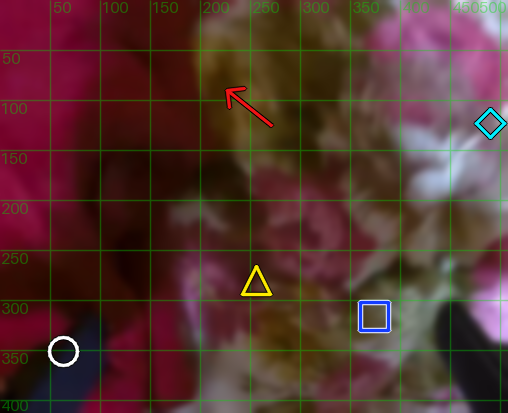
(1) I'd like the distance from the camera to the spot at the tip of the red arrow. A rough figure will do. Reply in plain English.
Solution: The spot at the tip of the red arrow has a depth from the camera of 14 centimetres.
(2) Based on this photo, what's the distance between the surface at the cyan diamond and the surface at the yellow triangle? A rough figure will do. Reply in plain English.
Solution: The distance of the surface at the cyan diamond from the surface at the yellow triangle is about 10 centimetres.
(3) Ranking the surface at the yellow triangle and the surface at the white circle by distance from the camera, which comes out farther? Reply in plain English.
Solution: Ranking the surface at the yellow triangle and the surface at the white circle by depth, the farther comes out as the surface at the yellow triangle.
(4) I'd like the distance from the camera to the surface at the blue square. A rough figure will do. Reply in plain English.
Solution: The distance from the camera to the surface at the blue square comes out to 12 centimetres.
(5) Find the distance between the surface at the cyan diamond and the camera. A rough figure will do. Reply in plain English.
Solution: Judging by eye, the surface at the cyan diamond is 12 centimetres from the camera.
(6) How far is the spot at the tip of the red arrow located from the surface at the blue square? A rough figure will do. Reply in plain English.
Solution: The vector from the spot at the tip of the red arrow to the surface at the blue square has a length of 9 centimetres.
